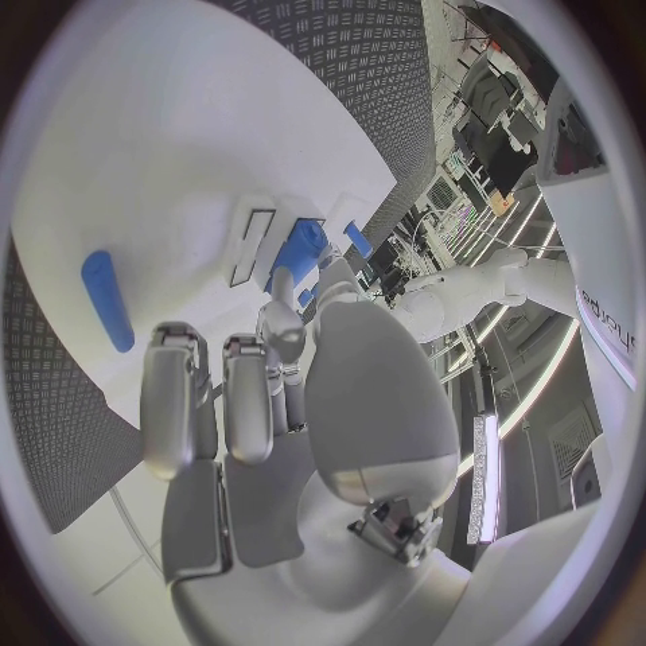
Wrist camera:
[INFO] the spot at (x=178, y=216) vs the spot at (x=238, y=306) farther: The spot at (x=238, y=306)
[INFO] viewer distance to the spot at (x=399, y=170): 23 centimeters
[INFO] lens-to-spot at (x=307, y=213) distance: 12 centimeters
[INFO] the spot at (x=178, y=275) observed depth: 9 centimeters
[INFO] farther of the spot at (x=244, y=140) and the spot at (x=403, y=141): The spot at (x=403, y=141)
